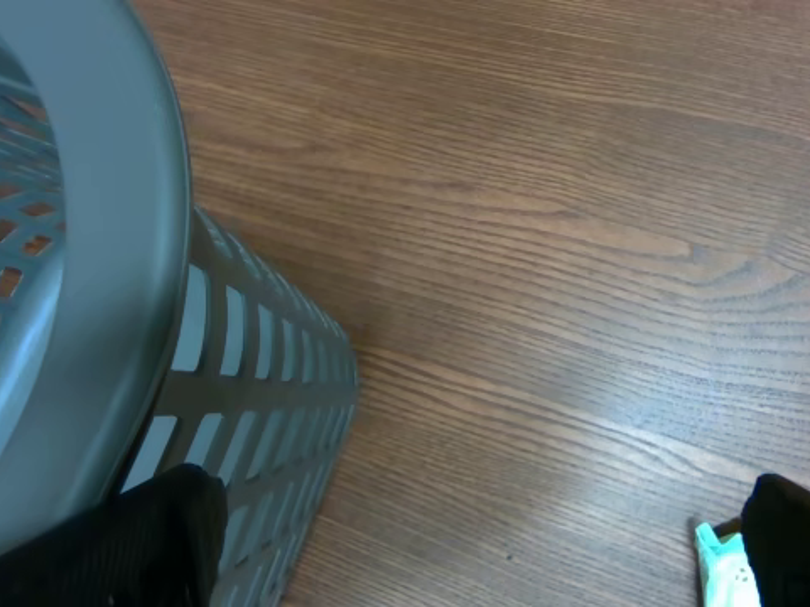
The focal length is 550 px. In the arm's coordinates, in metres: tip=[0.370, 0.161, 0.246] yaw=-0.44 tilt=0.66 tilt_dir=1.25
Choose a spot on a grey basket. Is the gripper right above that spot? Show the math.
Grey basket: at (39, 253)
Spot straight below the gripper: (513, 439)
Error right in the image ≈ -0.270 m
Error up in the image ≈ 0.103 m
Image right, in the arm's axes = (cos(yaw), sin(yaw)) = (cos(-0.44), sin(-0.44)) = (0.905, -0.426)
Image up, in the arm's axes = (-sin(yaw), cos(yaw)) = (0.426, 0.905)
Move = error right × image right + error up × image up = -0.270 × (0.905, -0.426) + 0.103 × (0.426, 0.905) = (-0.200, 0.208) m
Goal = tip + move = (0.370, 0.161) + (-0.200, 0.208) = (0.170, 0.369) m
Distance to move = √((-0.200)² + 0.208²) = 0.289 m
Lined up (within 0.02 m)? 0.289 ≥ 0.02, so no
